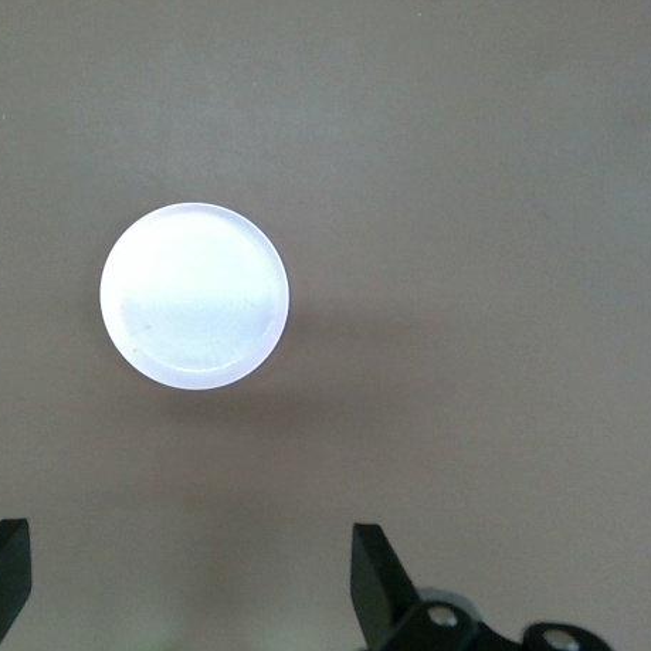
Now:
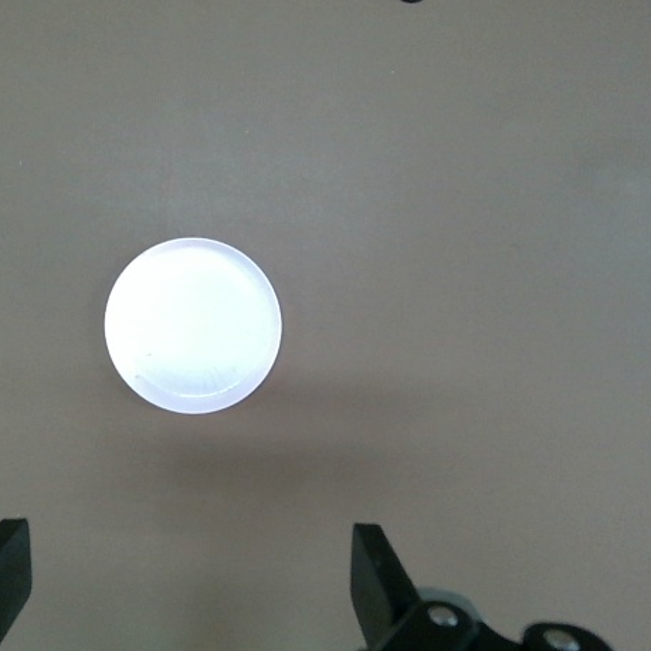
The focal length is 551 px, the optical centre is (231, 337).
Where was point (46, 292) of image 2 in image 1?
[36, 259]
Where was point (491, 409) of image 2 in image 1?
[507, 386]
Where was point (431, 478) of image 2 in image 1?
[441, 456]
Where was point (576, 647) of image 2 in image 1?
on the gripper
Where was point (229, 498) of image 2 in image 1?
[231, 474]
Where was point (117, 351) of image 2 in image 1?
[113, 322]
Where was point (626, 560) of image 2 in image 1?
[635, 539]
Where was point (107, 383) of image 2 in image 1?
[103, 356]
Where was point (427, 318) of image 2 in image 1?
[445, 290]
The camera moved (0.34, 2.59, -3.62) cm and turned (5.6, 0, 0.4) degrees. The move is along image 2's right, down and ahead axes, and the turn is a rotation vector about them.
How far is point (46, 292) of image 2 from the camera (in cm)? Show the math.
In image 1: (36, 259)
Lens distortion: small
Corrected for the turn = (36, 259) rotated by (-5.6, 0, -0.4) degrees = (37, 315)
Parallax in y = 315 − 292 = 23 px
Pixels from centre = 315 − 337 = -22 px
Depth = (focal length × move down − pixels from centre × move ahead) ÷ parallax = (551 × 2.59 − (-22) × (-3.62)) ÷ 23 = (1427.09 − 79.64) ÷ 23 = 1347.45 ÷ 23 = 58.6 cm
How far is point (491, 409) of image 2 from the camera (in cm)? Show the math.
In image 1: (507, 386)
Lens distortion: small
Corrected for the turn = (507, 386) rotated by (-5.6, 0, -0.4) degrees = (511, 439)
Parallax in y = 439 − 409 = 30 px
Pixels from centre = 439 − 337 = 102 px
Depth = (focal length × move down − pixels from centre × move ahead) ÷ parallax = (551 × 2.59 − 102 × (-3.62)) ÷ 30 = (1427.09 − (-369.24)) ÷ 30 = 1796.33 ÷ 30 = 59.9 cm
